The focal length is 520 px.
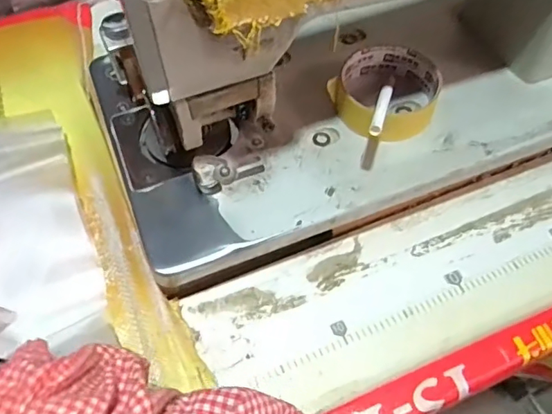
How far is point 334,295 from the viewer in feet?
1.31

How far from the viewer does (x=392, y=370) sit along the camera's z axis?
0.36 metres

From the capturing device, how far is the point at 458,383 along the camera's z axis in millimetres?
360

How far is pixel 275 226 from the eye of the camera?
0.37m

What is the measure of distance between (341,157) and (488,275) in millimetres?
149

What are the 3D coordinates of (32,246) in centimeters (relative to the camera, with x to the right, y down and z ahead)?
(-17.5, 2.9, 37.1)

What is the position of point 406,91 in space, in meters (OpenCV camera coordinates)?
(0.112, -0.099, 0.442)

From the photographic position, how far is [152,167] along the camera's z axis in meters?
0.40

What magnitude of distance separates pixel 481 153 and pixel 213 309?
0.24m

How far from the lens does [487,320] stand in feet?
1.26

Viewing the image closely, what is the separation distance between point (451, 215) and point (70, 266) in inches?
11.97

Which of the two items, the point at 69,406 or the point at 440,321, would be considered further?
the point at 440,321

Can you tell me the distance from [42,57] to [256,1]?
0.32 meters

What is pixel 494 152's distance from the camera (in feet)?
1.32

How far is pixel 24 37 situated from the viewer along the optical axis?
1.683ft

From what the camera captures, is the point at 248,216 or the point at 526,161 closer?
the point at 248,216

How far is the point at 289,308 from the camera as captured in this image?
0.39 meters

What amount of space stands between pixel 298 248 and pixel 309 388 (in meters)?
0.11

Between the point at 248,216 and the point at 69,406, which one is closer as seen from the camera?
the point at 69,406

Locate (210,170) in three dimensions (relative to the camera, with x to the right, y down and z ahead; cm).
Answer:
(-5.0, -2.8, 39.6)

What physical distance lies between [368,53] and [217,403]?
327 mm

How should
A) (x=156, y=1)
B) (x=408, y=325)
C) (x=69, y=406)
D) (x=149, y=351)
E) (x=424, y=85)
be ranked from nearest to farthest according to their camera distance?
1. (x=69, y=406)
2. (x=156, y=1)
3. (x=149, y=351)
4. (x=408, y=325)
5. (x=424, y=85)

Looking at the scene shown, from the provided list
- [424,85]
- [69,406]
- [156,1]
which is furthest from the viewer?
[424,85]
